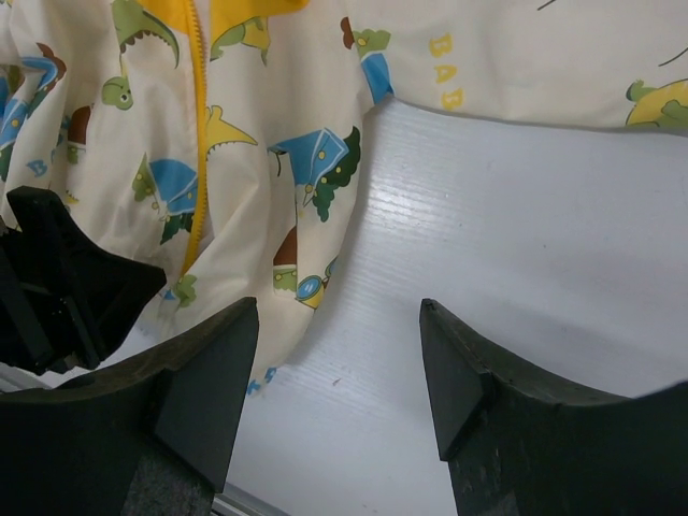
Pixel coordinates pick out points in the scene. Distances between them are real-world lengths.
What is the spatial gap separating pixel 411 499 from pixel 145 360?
0.818 feet

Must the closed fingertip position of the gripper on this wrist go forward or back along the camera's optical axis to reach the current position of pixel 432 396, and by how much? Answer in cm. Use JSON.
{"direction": "back", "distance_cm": 2.4}

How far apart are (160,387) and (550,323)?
0.773 feet

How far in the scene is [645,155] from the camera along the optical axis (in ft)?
0.778

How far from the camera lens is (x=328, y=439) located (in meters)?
0.293

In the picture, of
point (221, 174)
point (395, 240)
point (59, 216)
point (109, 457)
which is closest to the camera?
point (109, 457)

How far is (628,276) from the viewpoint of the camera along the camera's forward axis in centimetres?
24.2

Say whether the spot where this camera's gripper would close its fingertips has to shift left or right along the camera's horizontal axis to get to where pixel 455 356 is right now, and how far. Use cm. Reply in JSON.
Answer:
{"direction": "right", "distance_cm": 2.9}

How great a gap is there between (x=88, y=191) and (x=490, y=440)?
36.0cm

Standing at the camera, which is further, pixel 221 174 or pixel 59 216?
pixel 221 174

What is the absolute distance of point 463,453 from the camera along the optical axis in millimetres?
91

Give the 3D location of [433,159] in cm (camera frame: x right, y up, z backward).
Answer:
(5.1, 6.1, -27.0)

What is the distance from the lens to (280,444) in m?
0.303

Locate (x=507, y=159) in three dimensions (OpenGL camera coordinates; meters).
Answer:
(0.095, 0.059, -0.258)

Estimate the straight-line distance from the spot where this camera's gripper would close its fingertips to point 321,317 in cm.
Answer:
14.6

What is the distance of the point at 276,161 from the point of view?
25.9cm

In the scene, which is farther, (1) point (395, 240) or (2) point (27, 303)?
(1) point (395, 240)

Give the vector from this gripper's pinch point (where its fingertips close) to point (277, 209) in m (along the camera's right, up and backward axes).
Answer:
(-0.040, 0.047, -0.108)

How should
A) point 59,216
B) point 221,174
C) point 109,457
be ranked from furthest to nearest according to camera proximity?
point 221,174, point 59,216, point 109,457

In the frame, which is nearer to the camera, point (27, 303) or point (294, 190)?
point (27, 303)

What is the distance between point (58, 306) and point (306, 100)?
17.9 centimetres

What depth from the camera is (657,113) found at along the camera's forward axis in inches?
8.83

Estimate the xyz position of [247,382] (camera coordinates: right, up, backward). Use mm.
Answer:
(-34, -40, -134)

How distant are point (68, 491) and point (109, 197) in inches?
12.68

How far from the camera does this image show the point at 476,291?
0.265 metres

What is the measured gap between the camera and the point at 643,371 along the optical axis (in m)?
0.241

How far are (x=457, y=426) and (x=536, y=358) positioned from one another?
0.606 feet
